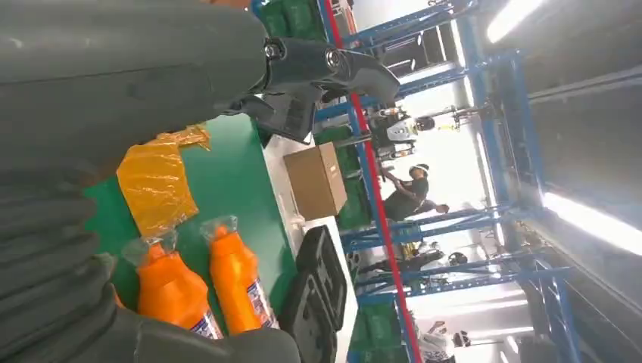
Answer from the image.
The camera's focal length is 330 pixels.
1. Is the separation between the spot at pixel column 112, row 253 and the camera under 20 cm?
nope
